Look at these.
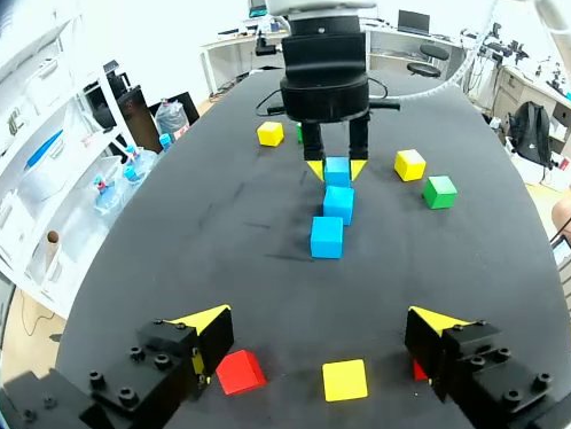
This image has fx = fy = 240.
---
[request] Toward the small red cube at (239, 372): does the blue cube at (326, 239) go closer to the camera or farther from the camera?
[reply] Closer.
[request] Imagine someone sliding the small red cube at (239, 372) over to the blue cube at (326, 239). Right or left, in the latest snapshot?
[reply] Right.
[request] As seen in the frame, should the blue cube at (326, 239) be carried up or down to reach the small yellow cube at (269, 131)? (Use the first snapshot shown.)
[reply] Up.
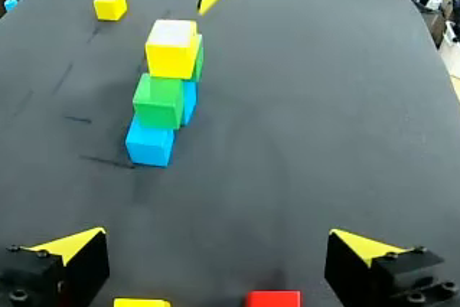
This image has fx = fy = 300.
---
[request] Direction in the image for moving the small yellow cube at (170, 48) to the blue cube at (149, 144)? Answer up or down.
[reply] Down.
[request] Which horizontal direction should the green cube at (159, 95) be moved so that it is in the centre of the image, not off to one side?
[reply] Right.
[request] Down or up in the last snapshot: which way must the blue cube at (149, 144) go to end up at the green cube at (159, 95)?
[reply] Up.
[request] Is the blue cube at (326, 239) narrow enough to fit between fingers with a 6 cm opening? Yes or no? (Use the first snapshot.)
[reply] Yes.
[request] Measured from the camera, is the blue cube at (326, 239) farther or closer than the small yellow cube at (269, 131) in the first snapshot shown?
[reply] Closer.
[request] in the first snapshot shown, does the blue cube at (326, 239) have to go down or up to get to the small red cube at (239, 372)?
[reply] Down.
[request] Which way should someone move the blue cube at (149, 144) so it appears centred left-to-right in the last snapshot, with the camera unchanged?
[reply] Right.
